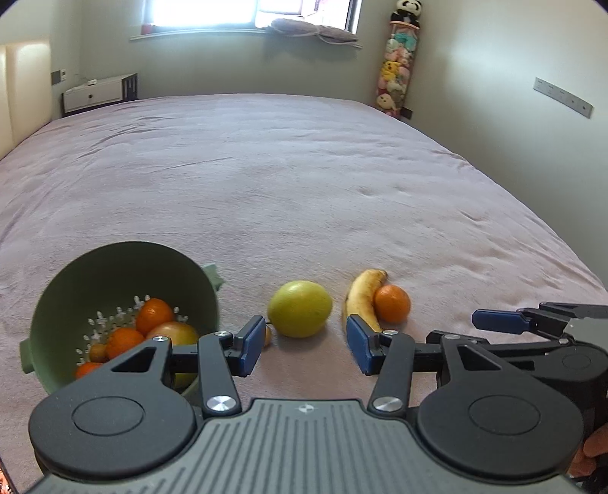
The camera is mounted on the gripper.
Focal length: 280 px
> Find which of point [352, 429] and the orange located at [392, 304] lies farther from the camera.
The farther one is the orange located at [392, 304].
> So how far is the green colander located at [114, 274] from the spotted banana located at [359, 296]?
It's about 293 millimeters.
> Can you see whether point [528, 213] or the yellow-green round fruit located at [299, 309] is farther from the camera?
That would be point [528, 213].
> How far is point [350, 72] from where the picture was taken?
Point [350, 72] sits about 2113 millimeters away.
